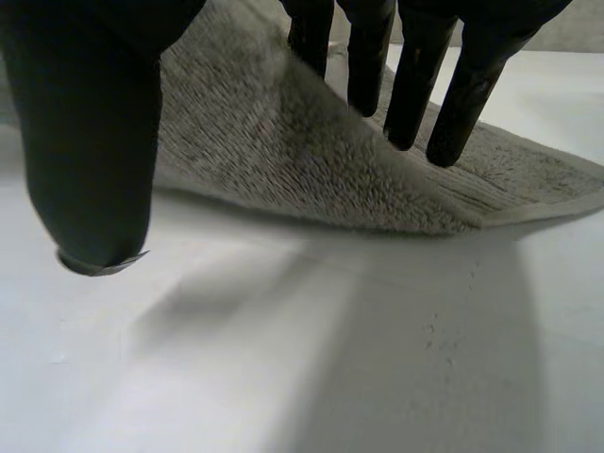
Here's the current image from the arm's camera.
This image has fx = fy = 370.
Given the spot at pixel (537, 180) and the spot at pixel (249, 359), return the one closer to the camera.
the spot at pixel (249, 359)
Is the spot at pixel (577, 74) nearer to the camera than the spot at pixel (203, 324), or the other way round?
the spot at pixel (203, 324)
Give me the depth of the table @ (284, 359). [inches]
4.3 inches
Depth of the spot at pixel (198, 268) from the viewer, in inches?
5.7 inches
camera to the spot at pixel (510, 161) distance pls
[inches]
8.0 inches
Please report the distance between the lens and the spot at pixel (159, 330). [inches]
4.7 inches
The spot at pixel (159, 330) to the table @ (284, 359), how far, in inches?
1.6 inches
